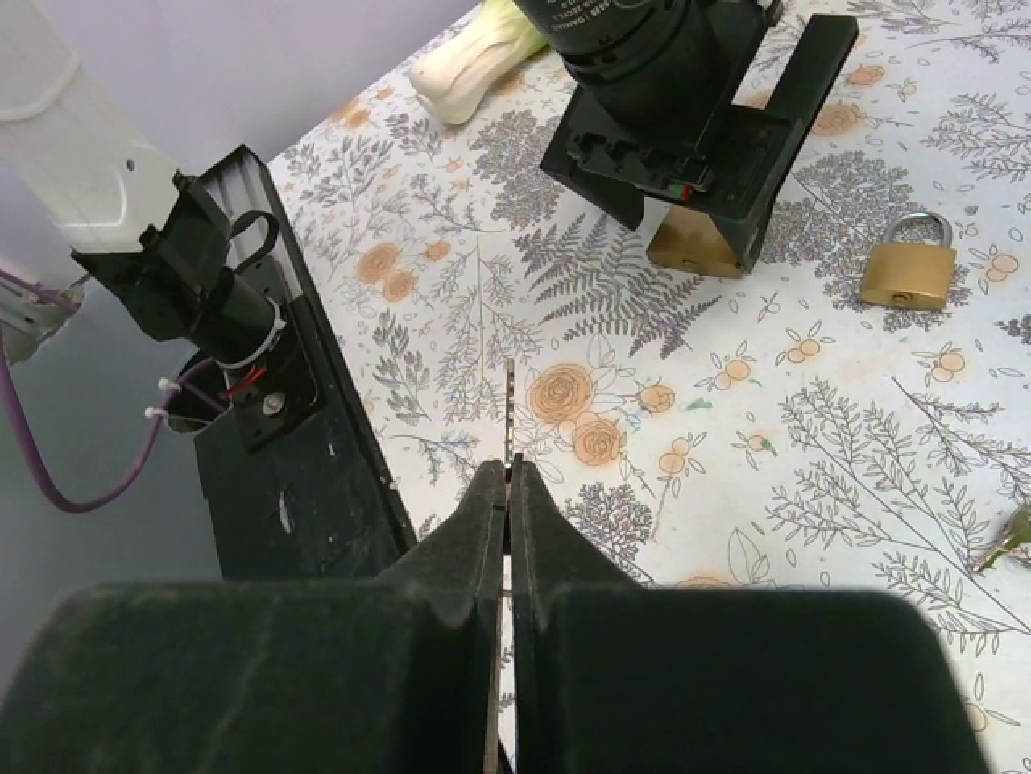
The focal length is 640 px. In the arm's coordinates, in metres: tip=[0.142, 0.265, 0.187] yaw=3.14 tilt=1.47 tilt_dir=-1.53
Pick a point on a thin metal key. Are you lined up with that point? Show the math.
Thin metal key: at (1001, 547)
Where the gripper would land, going straight down: (669, 635)
Gap right in the image ≈ 0.134 m
Gap up in the image ≈ 0.020 m
Image right, in the arm's axes = (cos(yaw), sin(yaw)) = (cos(3.14), sin(3.14)) = (-1.000, 0.002)
Image up, in the arm's axes = (-sin(yaw), cos(yaw)) = (-0.002, -1.000)
Move = gap right * image right + gap up * image up = 0.134 * (-1.000, 0.002) + 0.020 * (-0.002, -1.000) = (-0.134, -0.020) m
Target = tip + move = (0.142, 0.265) + (-0.134, -0.020) = (0.008, 0.245) m
Distance to move = sqrt((-0.134)^2 + (-0.020)^2) = 0.135 m
Lined up (within 0.02 m)? 0.135 >= 0.02, so no
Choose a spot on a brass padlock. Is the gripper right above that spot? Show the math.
Brass padlock: at (907, 273)
Where the gripper would land, going straight down: (669, 635)
Gap right in the image ≈ 0.140 m
Gap up in the image ≈ 0.150 m
Image right, in the arm's axes = (cos(yaw), sin(yaw)) = (cos(3.14), sin(3.14)) = (-1.000, 0.002)
Image up, in the arm's axes = (-sin(yaw), cos(yaw)) = (-0.002, -1.000)
Move = gap right * image right + gap up * image up = 0.140 * (-1.000, 0.002) + 0.150 * (-0.002, -1.000) = (-0.140, -0.150) m
Target = tip + move = (0.142, 0.265) + (-0.140, -0.150) = (0.002, 0.115) m
Distance to move = sqrt((-0.140)^2 + (-0.150)^2) = 0.205 m
Lined up (within 0.02 m)? 0.205 >= 0.02, so no
